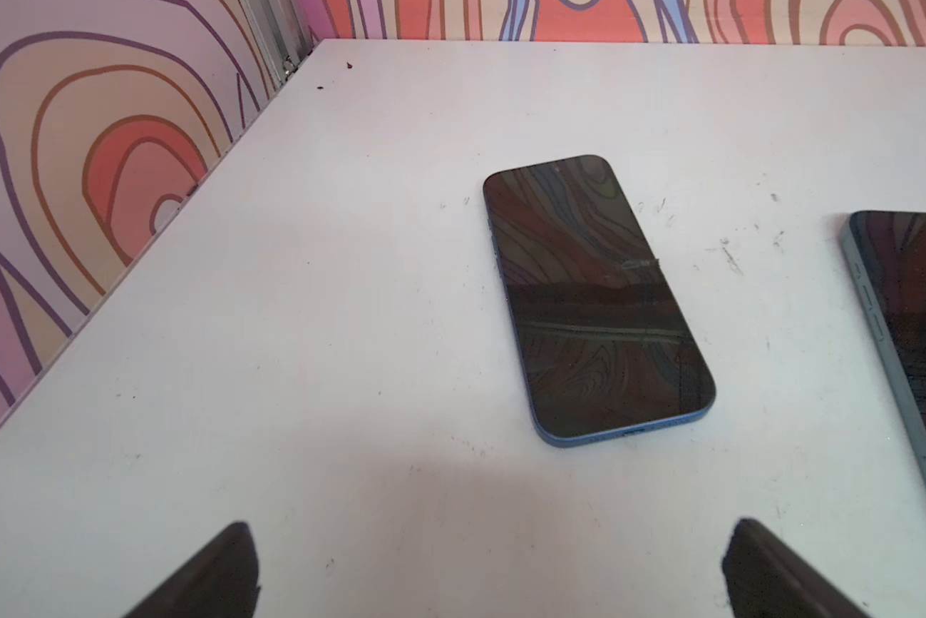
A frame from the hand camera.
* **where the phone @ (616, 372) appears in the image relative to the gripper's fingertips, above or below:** above
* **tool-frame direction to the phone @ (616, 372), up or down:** down
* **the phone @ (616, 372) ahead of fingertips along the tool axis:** 91 millimetres
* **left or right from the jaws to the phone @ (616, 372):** right
